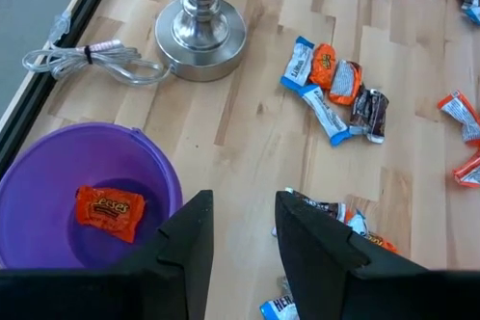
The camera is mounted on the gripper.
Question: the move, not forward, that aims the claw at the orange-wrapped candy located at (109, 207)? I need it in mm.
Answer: Slide 132 millimeters to the left and 124 millimeters down.

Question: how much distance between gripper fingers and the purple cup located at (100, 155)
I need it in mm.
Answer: 252 millimeters.

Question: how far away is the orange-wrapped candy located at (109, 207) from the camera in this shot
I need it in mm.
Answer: I'd estimate 348 millimeters.

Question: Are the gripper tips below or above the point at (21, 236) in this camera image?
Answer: In the camera image, the gripper tips are above the point at (21, 236).

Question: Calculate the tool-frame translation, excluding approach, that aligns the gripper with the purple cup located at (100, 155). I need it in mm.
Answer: The in-plane displacement from the gripper axis to the purple cup located at (100, 155) amounts to 133 millimeters to the left and 61 millimeters down.

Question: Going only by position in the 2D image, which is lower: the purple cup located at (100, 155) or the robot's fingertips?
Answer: The robot's fingertips are lower in the 2D image.

